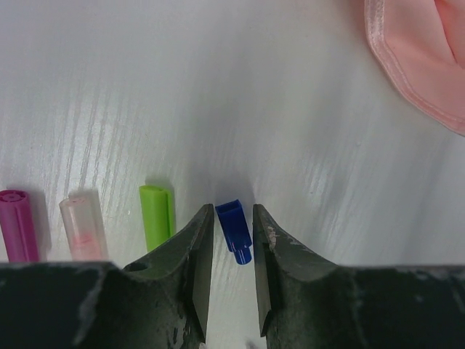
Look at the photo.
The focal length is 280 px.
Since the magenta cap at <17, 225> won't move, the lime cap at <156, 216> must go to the left in the image to meet it.
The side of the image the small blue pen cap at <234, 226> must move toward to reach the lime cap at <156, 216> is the left.
